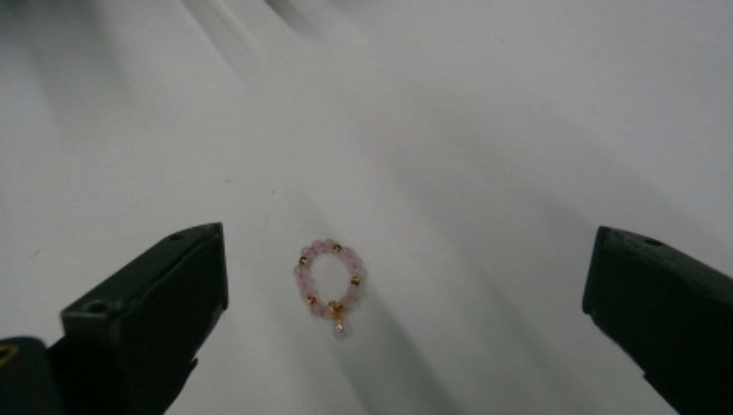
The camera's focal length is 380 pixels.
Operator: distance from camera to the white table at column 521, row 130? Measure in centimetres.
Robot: In this image, the depth of the white table at column 521, row 130 is roughly 15.4 centimetres.
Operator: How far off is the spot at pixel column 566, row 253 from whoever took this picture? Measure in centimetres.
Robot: In this image, the depth of the spot at pixel column 566, row 253 is roughly 13.0 centimetres.
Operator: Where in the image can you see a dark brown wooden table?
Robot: I can't see the dark brown wooden table here.
